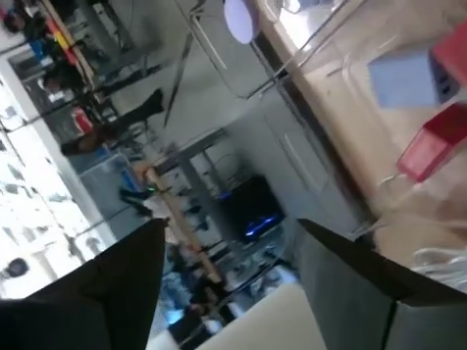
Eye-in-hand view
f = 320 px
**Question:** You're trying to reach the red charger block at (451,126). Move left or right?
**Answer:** Right

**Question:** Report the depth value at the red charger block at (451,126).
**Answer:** Around 25.1 centimeters

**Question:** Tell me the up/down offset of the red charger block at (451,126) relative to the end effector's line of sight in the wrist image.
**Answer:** Up 0.9 centimeters

